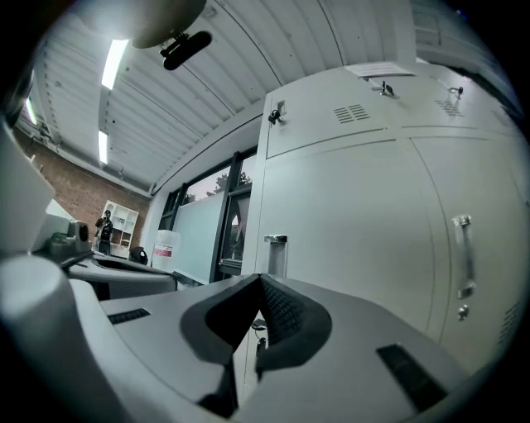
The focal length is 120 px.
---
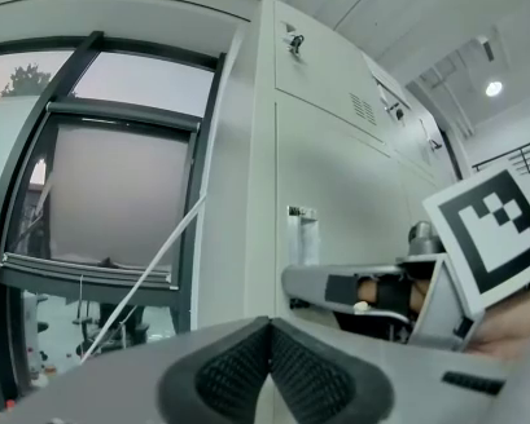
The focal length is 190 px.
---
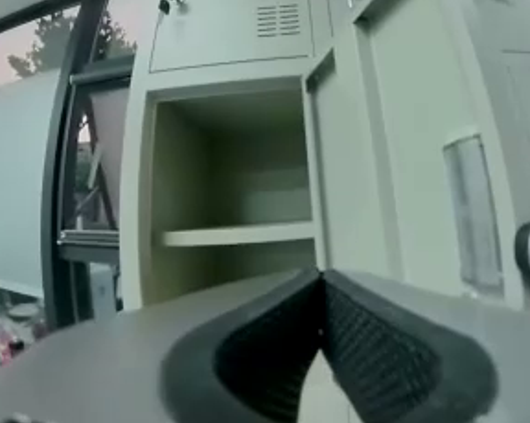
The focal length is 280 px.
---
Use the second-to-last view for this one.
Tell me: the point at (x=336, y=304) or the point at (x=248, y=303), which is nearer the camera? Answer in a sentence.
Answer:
From the camera's viewpoint, the closer of the point at (x=336, y=304) and the point at (x=248, y=303) is the point at (x=336, y=304).
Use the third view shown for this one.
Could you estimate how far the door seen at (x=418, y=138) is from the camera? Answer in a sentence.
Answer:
The camera is separated from the door seen at (x=418, y=138) by 0.6 ft.
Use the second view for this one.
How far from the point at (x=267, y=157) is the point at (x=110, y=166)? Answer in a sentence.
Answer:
The estimated distance from the point at (x=267, y=157) to the point at (x=110, y=166) is 3.4 ft.
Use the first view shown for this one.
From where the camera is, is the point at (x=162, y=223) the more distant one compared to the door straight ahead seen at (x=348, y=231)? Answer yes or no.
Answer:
Yes.
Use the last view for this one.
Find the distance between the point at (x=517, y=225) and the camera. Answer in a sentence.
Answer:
The camera sees the point at (x=517, y=225) at a depth of 0.3 ft.
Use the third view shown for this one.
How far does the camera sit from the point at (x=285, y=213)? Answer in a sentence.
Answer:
The point at (x=285, y=213) lies at roughly 2.5 ft from the camera.
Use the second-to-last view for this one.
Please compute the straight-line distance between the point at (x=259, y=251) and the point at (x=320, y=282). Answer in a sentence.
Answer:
In the real scene, the point at (x=259, y=251) and the point at (x=320, y=282) are separated by 0.2 ft, point to point.
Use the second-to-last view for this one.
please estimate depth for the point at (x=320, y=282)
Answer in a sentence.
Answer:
The distance from the camera to the point at (x=320, y=282) is 0.4 ft.
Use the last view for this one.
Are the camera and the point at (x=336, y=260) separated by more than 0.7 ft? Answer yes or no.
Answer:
Yes.
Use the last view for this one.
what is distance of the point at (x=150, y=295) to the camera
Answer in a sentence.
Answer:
Along the camera's viewing axis, the point at (x=150, y=295) is 1.3 ft out.
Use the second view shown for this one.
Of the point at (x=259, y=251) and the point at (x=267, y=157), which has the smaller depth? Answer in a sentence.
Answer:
In the depth comparison of the point at (x=259, y=251) and the point at (x=267, y=157), the closer one is the point at (x=259, y=251).
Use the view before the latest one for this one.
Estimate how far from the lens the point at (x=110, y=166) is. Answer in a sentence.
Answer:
Along the camera's viewing axis, the point at (x=110, y=166) is 2.8 ft out.
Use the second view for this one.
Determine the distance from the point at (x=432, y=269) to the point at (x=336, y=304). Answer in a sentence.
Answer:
The Euclidean distance from the point at (x=432, y=269) to the point at (x=336, y=304) measures 0.2 ft.
